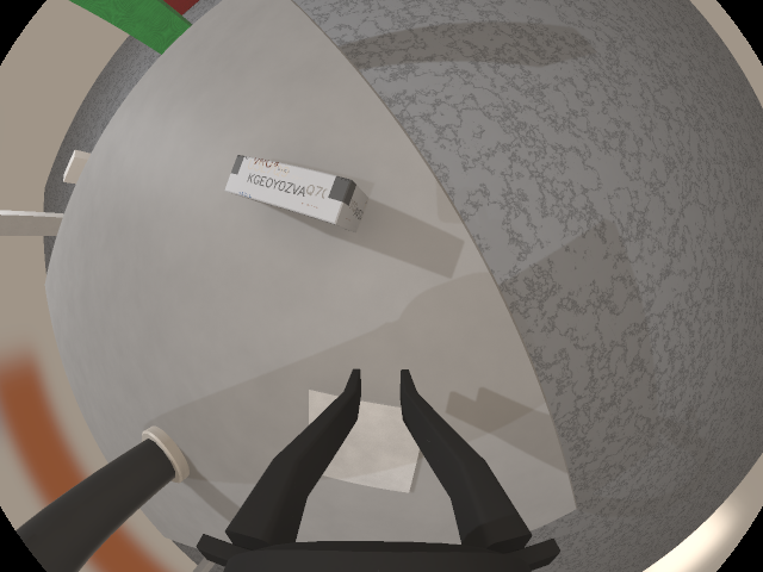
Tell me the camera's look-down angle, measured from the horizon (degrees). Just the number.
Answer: 79
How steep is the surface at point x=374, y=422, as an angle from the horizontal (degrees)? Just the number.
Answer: 0
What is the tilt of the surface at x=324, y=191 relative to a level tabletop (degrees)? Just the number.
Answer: 0
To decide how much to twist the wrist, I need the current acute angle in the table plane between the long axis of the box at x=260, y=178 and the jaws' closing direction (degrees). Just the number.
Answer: 19
